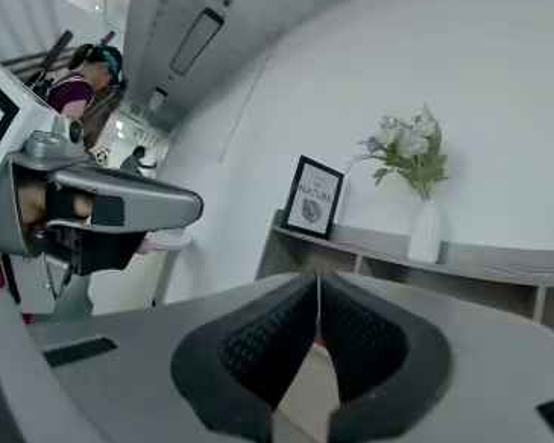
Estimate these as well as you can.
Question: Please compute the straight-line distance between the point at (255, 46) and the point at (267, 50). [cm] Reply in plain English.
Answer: From the point at (255, 46) to the point at (267, 50) it is 19.9 centimetres.

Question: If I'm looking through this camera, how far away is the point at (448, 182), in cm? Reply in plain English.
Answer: From the viewpoint of this photo, the point at (448, 182) is 45.3 centimetres away.

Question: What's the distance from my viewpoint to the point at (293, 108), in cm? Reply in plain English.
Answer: The point at (293, 108) is at a depth of 109.5 centimetres.

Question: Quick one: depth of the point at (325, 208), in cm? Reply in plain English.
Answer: The z-distance from the camera to the point at (325, 208) is 66.3 centimetres.

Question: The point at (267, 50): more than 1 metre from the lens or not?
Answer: yep

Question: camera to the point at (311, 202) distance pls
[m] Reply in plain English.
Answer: Relative to the camera, the point at (311, 202) sits at a depth of 0.643 metres.

